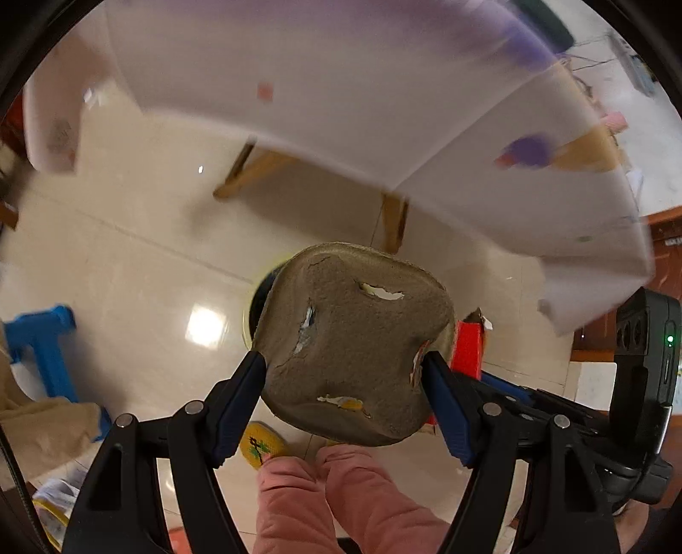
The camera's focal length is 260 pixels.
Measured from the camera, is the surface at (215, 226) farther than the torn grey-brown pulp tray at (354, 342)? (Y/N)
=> Y
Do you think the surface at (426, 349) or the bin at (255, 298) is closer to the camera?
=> surface at (426, 349)
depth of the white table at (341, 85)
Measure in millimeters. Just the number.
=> 119
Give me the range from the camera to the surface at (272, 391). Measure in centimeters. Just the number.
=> 8.9
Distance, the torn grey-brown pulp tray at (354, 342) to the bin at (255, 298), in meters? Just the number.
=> 0.340
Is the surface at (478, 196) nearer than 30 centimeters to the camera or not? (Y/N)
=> Y
